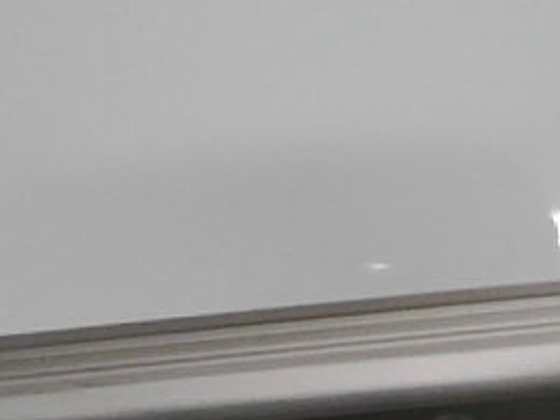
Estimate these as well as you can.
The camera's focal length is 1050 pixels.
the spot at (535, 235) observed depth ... 7.7in
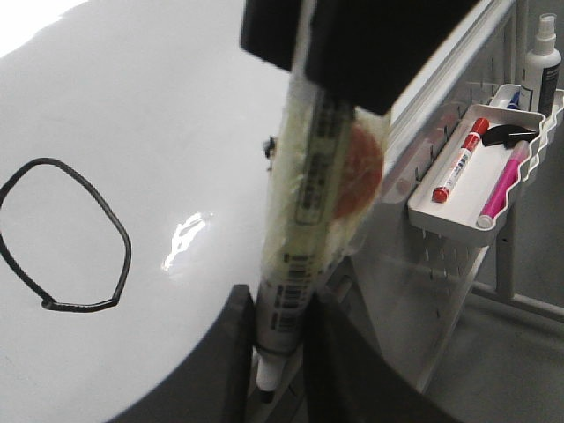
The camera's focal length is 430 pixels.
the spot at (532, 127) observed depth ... 21.0in
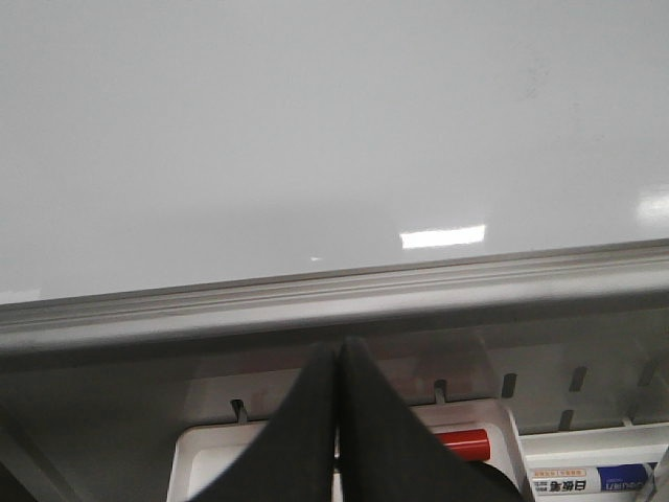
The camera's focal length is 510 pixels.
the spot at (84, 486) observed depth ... 13.6in
